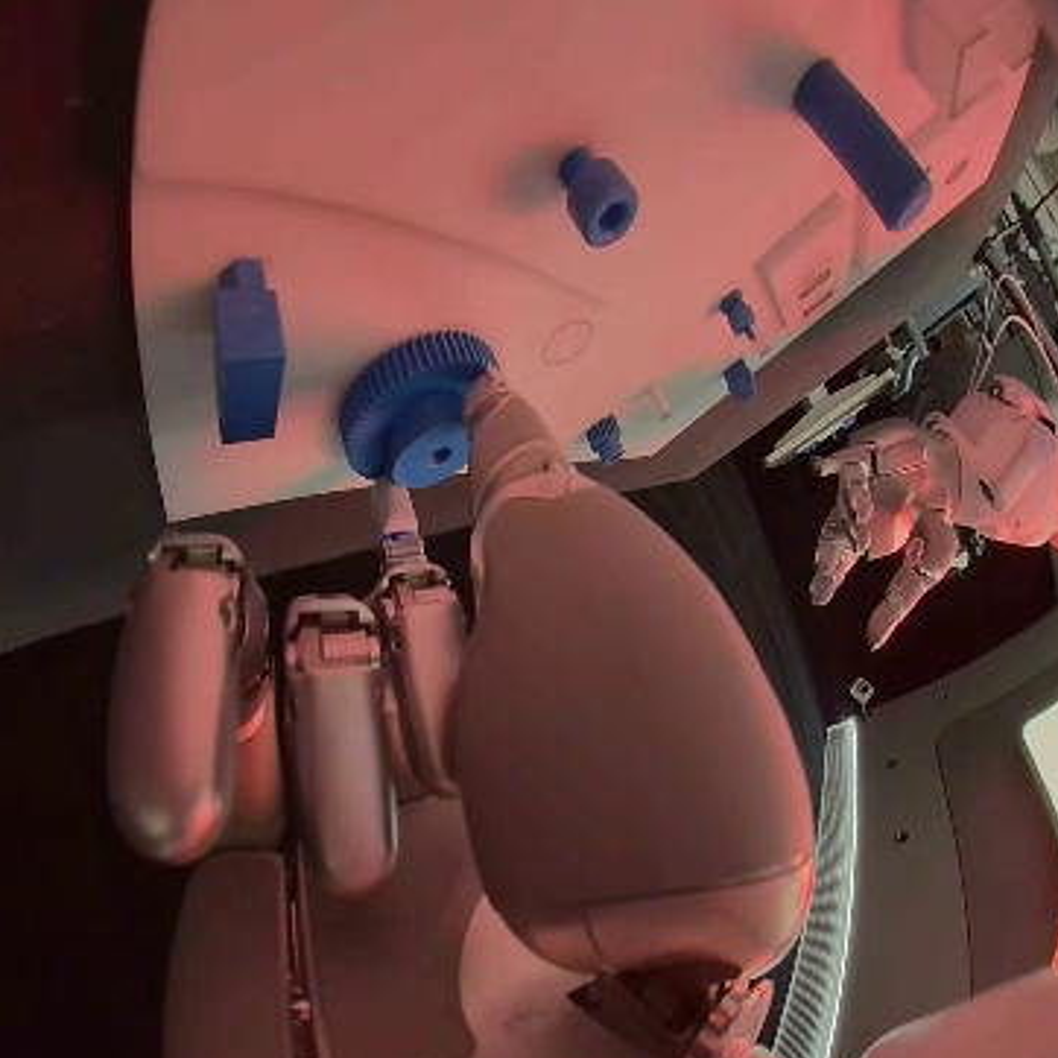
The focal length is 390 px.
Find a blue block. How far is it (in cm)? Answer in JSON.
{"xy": [252, 355], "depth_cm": 5.6}
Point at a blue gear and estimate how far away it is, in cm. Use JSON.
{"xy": [404, 419], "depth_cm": 11.6}
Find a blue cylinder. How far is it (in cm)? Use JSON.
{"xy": [603, 206], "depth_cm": 6.0}
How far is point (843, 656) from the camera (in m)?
2.20
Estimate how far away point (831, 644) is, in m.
2.24
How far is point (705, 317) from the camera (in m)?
0.17
